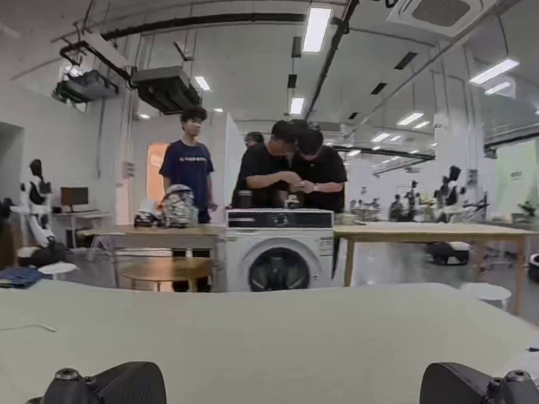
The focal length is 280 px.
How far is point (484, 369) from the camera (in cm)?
42.9
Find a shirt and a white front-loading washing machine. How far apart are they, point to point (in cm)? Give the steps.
Shirt: pixel (328, 167), depth ~ 209.3 cm
White front-loading washing machine: pixel (276, 248), depth ~ 149.9 cm
Offset across the image ~ 70.3 cm
Depth offset = 209.3 - 149.9 = 59.4 cm
Straight-line distance = sqrt(offset across the image**2 + depth offset**2) = sqrt(70.3**2 + 59.4**2) = 92.0 cm
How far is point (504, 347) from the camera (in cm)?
49.1
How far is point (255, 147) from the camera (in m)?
2.120
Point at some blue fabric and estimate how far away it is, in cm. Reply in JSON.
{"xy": [189, 165], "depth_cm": 222.7}
